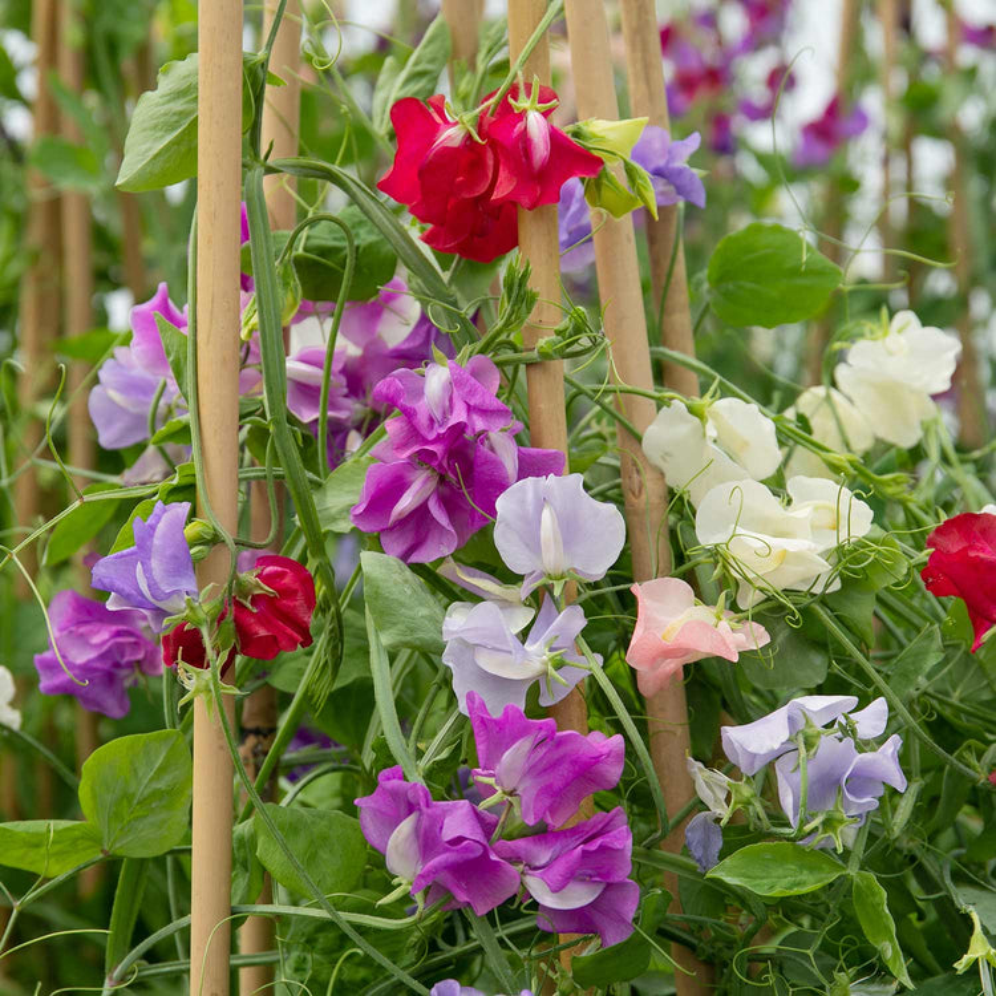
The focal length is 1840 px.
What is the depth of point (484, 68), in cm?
61.6
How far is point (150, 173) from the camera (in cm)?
54.4
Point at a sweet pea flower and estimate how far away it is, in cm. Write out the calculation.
Position in the image: (436, 845)
Opposite edges: (364, 796), (509, 898)
Apparent span = √((509 - 364)² + (898 - 796)²) = 177 px
Physical span ≈ 4.8 cm
Distance = focal length × physical span / apparent span = 1840 × 4.8 / 177 = 49.9 cm
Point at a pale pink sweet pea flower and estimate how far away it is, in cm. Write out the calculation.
Position in the image: (681, 632)
Opposite edges: (634, 635), (764, 628)
Apparent span = √((764 - 634)² + (635 - 628)²) = 130 px
Physical span ≈ 3.7 cm
Distance = focal length × physical span / apparent span = 1840 × 3.7 / 130 = 52.4 cm
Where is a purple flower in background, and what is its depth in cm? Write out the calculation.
Position in the image: (137, 379)
Opposite edges: (112, 449), (166, 287)
Apparent span = √((166 - 112)² + (449 - 287)²) = 171 px
Physical span ≈ 5.9 cm
Distance = focal length × physical span / apparent span = 1840 × 5.9 / 171 = 63.5 cm
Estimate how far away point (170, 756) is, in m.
0.541
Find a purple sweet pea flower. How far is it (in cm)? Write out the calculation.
Position in the image: (790, 723)
Opposite edges: (723, 748), (885, 701)
Apparent span = √((885 - 723)² + (748 - 701)²) = 169 px
Physical span ≈ 4.7 cm
Distance = focal length × physical span / apparent span = 1840 × 4.7 / 169 = 51.2 cm
